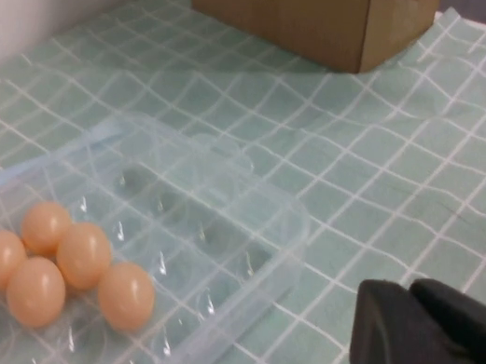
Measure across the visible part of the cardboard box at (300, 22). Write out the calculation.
Physical size ≈ 26.3 cm
Edges: (225, 22), (432, 22)
Size in the image = 432 − 225 = 207 px
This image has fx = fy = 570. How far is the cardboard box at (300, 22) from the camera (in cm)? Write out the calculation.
Distance = focal length × physical size / size in the image = 570 × 26.3 / 207 = 72.4 cm
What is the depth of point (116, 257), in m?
0.49
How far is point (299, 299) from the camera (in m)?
0.44
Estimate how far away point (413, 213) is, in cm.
49.4
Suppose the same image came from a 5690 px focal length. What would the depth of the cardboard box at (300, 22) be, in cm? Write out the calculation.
Distance = focal length × physical size / size in the image = 5690 × 26.3 / 207 = 722.9 cm
